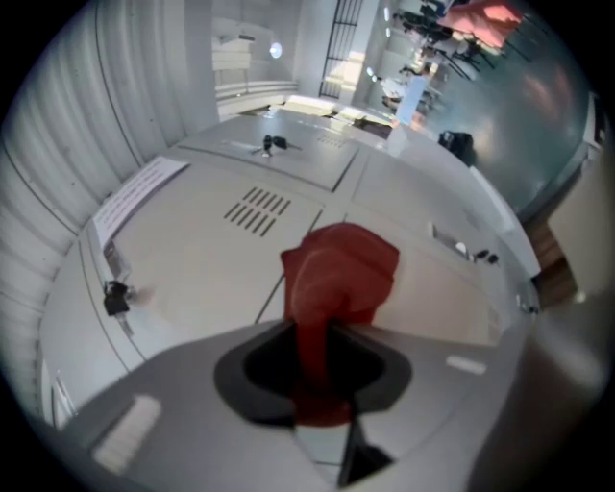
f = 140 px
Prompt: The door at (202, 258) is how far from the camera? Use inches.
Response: 5.0 inches.

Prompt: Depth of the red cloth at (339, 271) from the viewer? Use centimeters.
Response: 10.3 centimeters.

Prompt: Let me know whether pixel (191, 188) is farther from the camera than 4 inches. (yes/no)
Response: Yes.

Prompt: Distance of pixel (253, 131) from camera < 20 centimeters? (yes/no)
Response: No.

